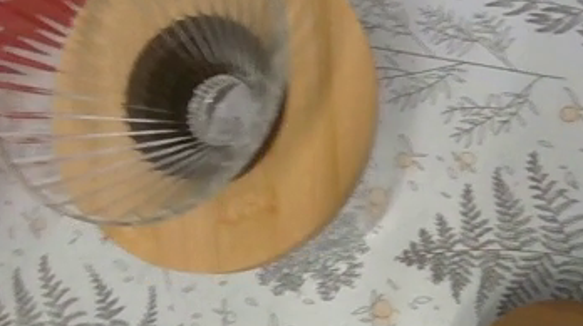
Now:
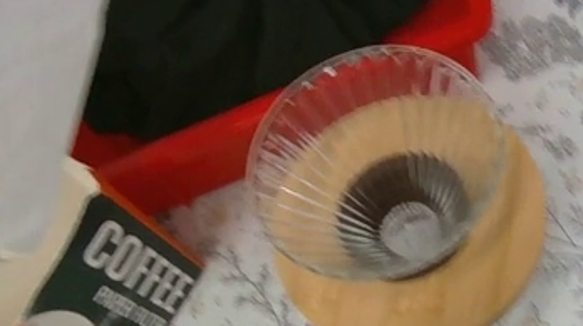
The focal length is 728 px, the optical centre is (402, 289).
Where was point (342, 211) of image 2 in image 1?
[133, 115]
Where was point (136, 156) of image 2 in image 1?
out of view
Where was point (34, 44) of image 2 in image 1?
out of view
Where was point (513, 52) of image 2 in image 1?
out of view
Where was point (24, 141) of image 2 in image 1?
out of view
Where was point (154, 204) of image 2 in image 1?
out of view
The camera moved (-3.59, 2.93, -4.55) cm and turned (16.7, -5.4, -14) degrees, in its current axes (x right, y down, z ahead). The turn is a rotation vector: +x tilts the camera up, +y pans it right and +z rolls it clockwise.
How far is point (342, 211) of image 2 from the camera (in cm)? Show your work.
Same point in image 1: (133, 115)
Lens distortion: small
Corrected for the turn = (133, 115) rotated by (-16.7, 5.4, 14) degrees = (238, 283)
Shift in x = 238 - 342 = -104 px
Pixels from centre = 238 - 402 = -164 px
Depth = (focal length · move right - pixels from centre · move ahead) / shift = (728 · (-3.59) - (-164) · (-4.55)) / (-104) = (-2613.52 - 746.2) / (-104) = -3359.72 / (-104) = 32.3 cm
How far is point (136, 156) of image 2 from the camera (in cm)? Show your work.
Same point in image 1: out of view, so can't triangulate
Depth ≈ 43.9 cm
